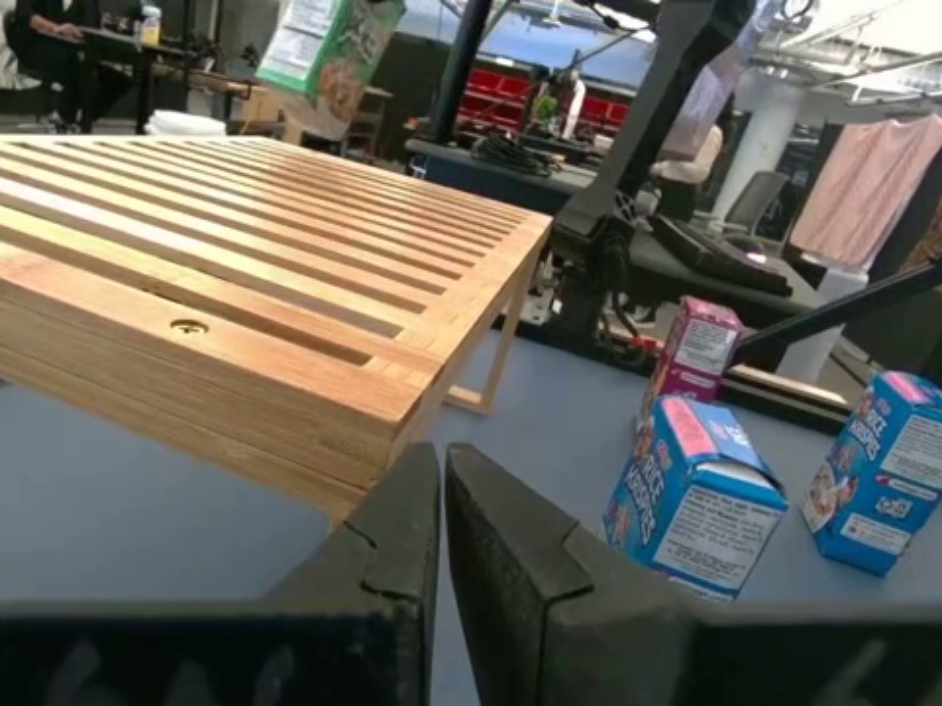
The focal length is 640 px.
**Question:** Does dragging the green cereal box at (311, 59) rightward take it away from the middle of the image?
A. yes B. no
**Answer:** B

**Question:** Taking x to grow rightward, would the offset dx = x_object - x_centre for the blue box at (695, 510) be negative or positive?
A. positive B. negative
**Answer:** A

